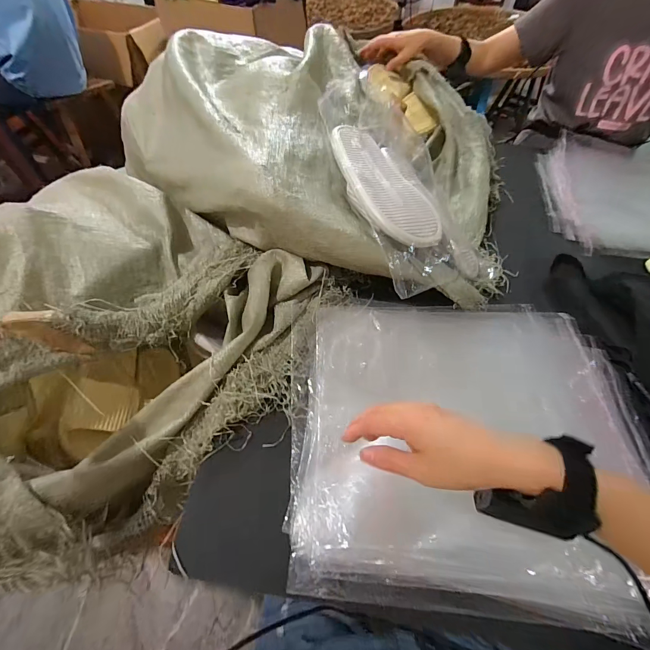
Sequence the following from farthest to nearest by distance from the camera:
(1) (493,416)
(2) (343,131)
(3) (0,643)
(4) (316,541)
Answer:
(3) (0,643) > (2) (343,131) > (1) (493,416) > (4) (316,541)

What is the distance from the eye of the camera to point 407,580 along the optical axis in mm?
345

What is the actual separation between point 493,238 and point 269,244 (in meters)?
0.447

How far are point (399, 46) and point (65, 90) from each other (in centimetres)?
156.3

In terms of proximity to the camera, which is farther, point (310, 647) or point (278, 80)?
point (278, 80)

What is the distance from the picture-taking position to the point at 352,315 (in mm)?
498

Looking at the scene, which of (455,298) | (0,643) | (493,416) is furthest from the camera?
(0,643)

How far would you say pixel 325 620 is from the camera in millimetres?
490

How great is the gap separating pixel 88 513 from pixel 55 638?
2.865 ft

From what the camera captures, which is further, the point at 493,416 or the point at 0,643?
the point at 0,643

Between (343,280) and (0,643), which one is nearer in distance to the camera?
(343,280)

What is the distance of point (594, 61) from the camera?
0.851m

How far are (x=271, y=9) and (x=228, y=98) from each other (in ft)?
4.263

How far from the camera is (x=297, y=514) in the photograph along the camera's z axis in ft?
1.217

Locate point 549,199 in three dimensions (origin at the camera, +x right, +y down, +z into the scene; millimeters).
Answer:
(504, -281, 757)

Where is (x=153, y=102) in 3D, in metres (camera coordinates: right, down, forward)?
(-0.378, -0.490, 0.742)

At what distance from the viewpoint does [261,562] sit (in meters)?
0.386

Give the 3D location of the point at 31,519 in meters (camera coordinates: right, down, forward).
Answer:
(-0.352, 0.233, 0.405)

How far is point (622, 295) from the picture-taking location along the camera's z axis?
1.788 feet

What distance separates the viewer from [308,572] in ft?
1.126

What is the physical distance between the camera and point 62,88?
1.502 metres

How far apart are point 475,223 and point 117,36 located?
81.51 inches

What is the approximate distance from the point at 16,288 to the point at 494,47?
1205mm
